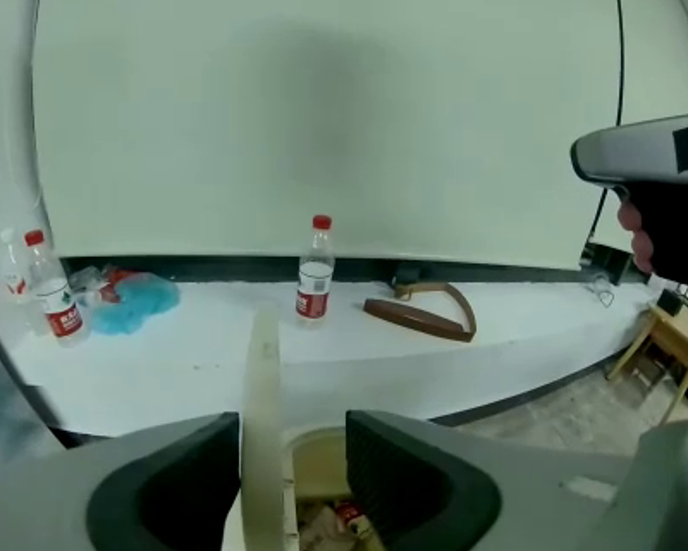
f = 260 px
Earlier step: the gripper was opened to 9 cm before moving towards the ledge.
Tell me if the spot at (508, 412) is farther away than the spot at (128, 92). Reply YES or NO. YES
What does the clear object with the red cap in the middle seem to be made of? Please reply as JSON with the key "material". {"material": "plastic"}
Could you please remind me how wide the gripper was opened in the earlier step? The gripper was opened to 9 cm.
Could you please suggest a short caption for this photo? Gripper facing a cluttered white ledge
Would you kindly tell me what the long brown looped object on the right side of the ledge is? A brown strap
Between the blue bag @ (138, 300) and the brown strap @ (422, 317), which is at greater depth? the brown strap
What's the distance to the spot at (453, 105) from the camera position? about 516 millimetres
